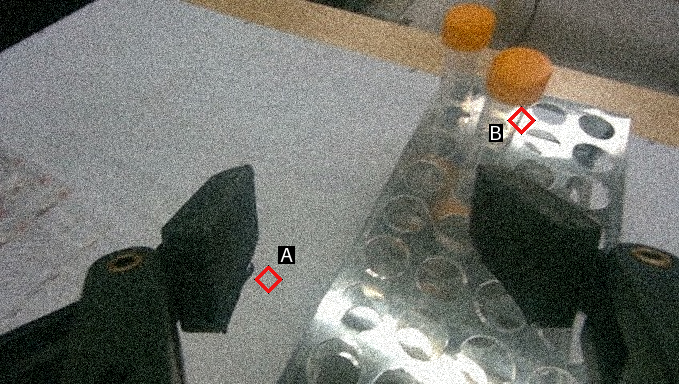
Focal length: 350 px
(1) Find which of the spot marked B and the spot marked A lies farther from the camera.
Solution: spot marked A
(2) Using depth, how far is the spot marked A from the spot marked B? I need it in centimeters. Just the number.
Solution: 17.3
